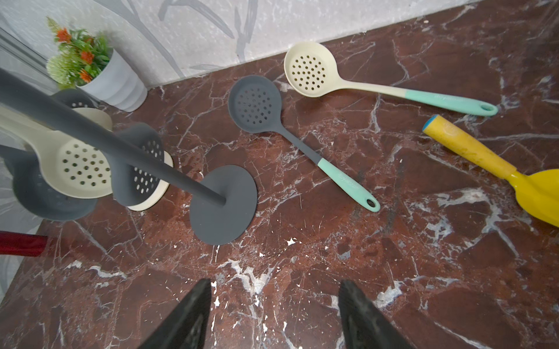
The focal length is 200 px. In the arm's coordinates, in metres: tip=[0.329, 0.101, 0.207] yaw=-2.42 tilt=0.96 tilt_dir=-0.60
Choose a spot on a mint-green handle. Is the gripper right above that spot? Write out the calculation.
Mint-green handle: at (463, 104)
Spot straight below the gripper: (324, 282)
Error right in the image ≈ 0.215 m
Error up in the image ≈ 0.210 m
Image right, in the arm's axes = (cos(yaw), sin(yaw)) = (cos(-2.42), sin(-2.42)) = (-0.751, -0.661)
Image up, in the arm's axes = (-sin(yaw), cos(yaw)) = (0.661, -0.751)
Move = error right · image right + error up · image up = 0.215 · (-0.751, -0.661) + 0.210 · (0.661, -0.751) = (-0.023, -0.300) m
Goal = tip + move = (0.329, 0.101) + (-0.023, -0.300) = (0.306, -0.199) m
Distance to move = √((-0.023)² + (-0.300)²) = 0.301 m
Lined up (within 0.02 m)? 0.301 ≥ 0.02, so no
